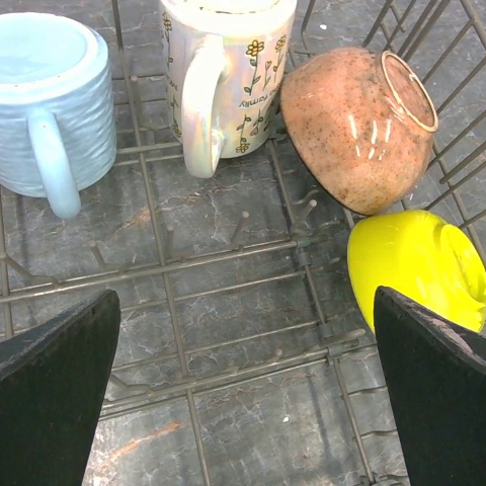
### How far are you from the lime bowl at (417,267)? Measure from the fingertips. In cm, please.
About 15.5 cm.

